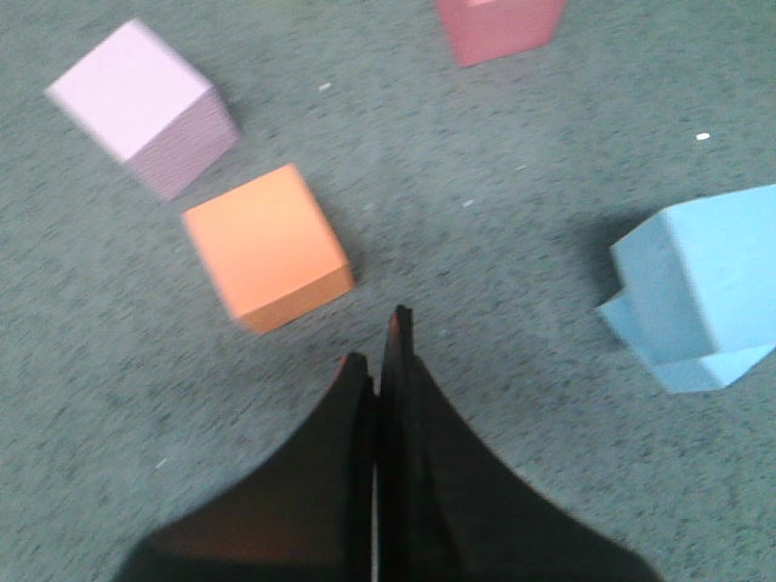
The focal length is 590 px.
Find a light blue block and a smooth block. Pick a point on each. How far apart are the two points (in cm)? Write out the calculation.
Light blue block: at (696, 267), depth: about 22.9 cm
Smooth block: at (273, 257), depth: about 28.8 cm
Gap across the image: about 17.4 cm
Depth gap = 28.8 - 22.9 = 5.9 cm
Distance = sqrt(gap across the image^2 + depth gap^2) = sqrt(17.4^2 + 5.9^2) = 18.4 cm
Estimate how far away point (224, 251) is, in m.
0.29
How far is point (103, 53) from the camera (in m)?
0.32
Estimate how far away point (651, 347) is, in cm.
27.4
